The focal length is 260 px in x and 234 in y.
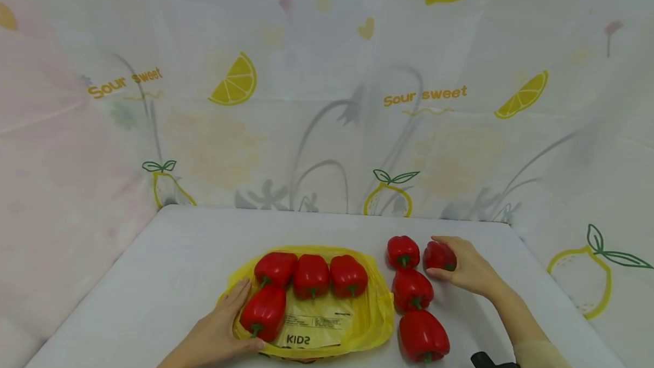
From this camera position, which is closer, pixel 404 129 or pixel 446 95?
pixel 446 95

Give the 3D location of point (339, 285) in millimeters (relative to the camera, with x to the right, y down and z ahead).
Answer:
(23, 214, 489)

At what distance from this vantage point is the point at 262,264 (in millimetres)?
500

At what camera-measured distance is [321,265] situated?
1.671ft

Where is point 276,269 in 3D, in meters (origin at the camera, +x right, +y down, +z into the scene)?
(-0.095, 0.180, 0.493)

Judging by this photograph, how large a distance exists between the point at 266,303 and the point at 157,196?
1.534 feet

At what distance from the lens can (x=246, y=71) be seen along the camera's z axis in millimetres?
482

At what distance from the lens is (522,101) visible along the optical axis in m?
0.51

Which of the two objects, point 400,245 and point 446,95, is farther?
point 400,245

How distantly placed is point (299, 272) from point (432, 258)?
283mm

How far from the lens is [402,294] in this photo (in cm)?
47.3

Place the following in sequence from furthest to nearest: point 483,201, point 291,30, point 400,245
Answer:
point 483,201 > point 400,245 > point 291,30

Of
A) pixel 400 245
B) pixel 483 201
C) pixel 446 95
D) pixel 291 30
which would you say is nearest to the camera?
pixel 291 30

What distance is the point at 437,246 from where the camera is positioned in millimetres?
551

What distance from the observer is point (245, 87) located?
0.50m

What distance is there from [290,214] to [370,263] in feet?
0.96

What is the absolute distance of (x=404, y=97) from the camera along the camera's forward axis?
0.52 m

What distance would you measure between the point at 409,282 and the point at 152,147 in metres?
0.66

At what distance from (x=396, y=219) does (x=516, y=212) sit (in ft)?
1.06

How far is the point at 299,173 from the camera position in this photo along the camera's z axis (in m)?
0.64

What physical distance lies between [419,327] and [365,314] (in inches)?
3.82

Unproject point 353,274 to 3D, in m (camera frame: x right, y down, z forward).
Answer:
(0.050, 0.194, 0.493)
